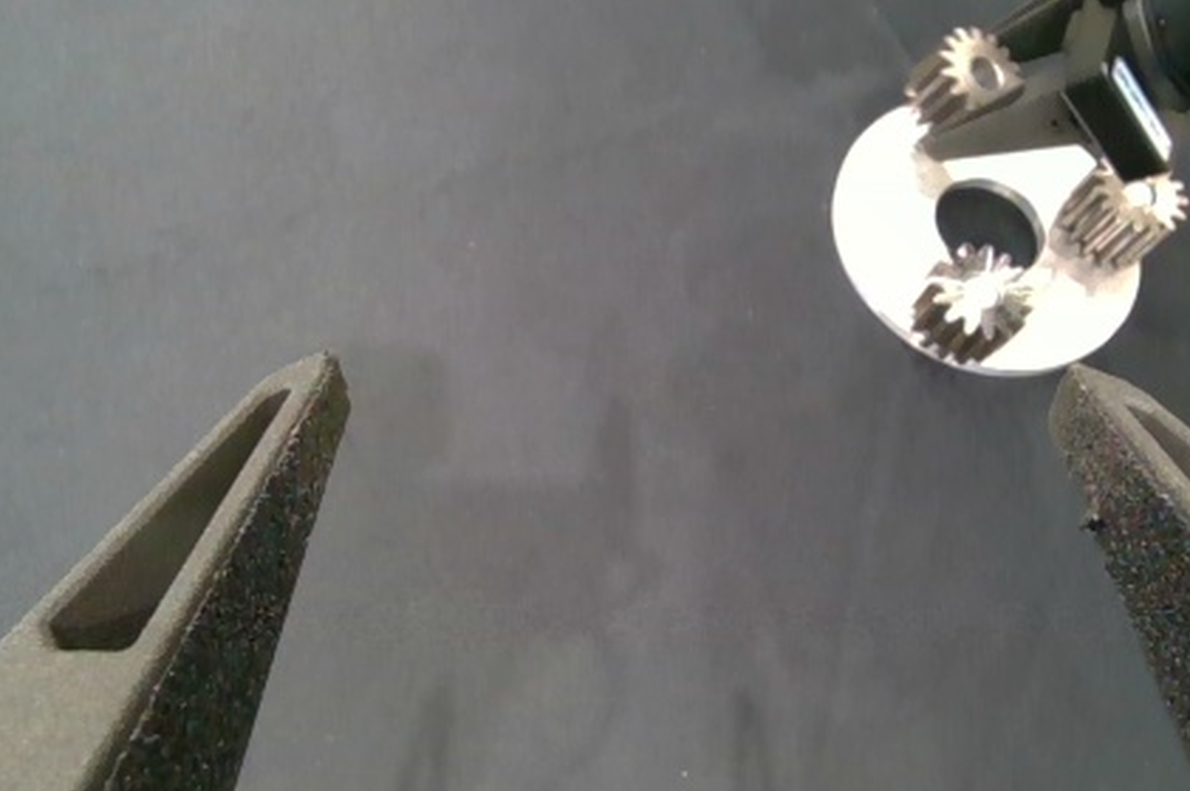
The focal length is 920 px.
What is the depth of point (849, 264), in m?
0.388
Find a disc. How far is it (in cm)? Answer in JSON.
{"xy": [891, 179], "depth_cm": 40.2}
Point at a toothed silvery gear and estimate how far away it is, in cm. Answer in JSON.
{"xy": [1123, 216], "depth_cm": 35.3}
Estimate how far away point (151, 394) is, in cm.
33.7
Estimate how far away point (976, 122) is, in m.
0.358
